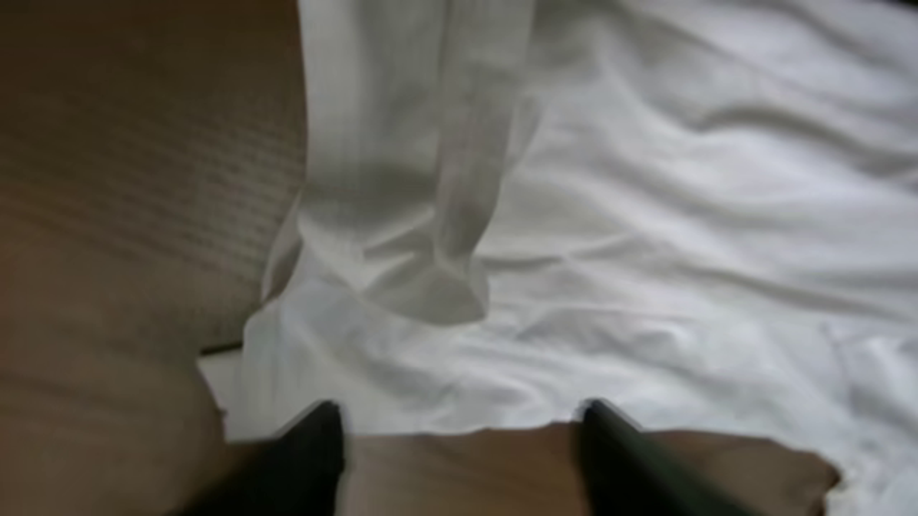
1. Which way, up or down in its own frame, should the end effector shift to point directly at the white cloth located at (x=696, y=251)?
You'd move down.
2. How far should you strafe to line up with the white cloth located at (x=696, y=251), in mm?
It comes to 112 millimeters right.
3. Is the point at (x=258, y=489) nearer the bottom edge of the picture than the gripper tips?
Yes.
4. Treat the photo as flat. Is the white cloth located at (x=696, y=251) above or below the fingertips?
The white cloth located at (x=696, y=251) appears above the fingertips in the photo.
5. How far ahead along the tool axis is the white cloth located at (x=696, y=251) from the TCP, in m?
Estimated 0.130 meters.
